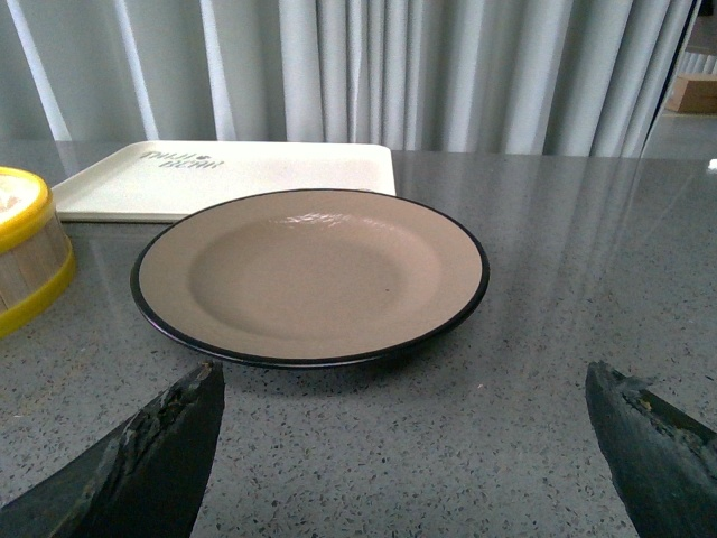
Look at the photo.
| est. distance the tray located at (225, 176) to the plate located at (309, 275) | 0.31 m |
| true distance point (616, 256) to point (634, 254) | 0.02 m |
| distance camera to point (92, 161) | 0.63 m |
| farther item, the plate located at (309, 275) vs the tray located at (225, 176) | the tray |
| point (634, 254) z distance from camera | 0.40 m |
| point-to-point distance point (471, 460)–point (35, 411) | 0.23 m |
| depth of point (597, 342) | 0.29 m |
